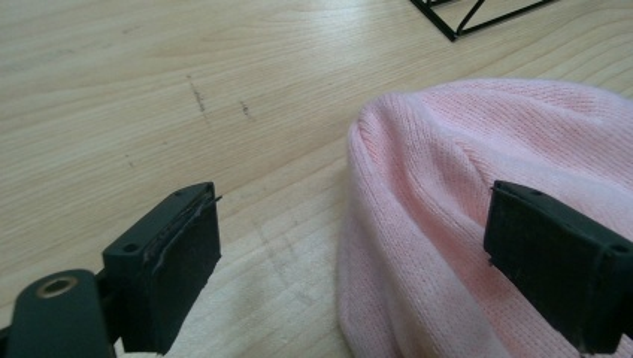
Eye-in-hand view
What's the 3D distance the spot at (299,115) to the spot at (596,42)? [inches] Answer in a sentence. It's about 8.2 inches.
Check: the spot at (294,331) nearer than 10 inches to camera? Yes
Check whether the spot at (580,44) lies at a greater depth than the spot at (247,258). Yes
Give me the depth of the spot at (193,175). [inches] Answer in a sentence. I'd say 6.2 inches.
So how far away from us is the spot at (596,42) in this picture? [inches] Tell me briefly. Approximately 8.5 inches.
If I'm looking through this camera, how far away is the spot at (179,26)? [inches] Answer in a sentence. That's 8.1 inches.
i need the depth for the spot at (299,115)
[inches] Tell me briefly. Depth: 7.0 inches.
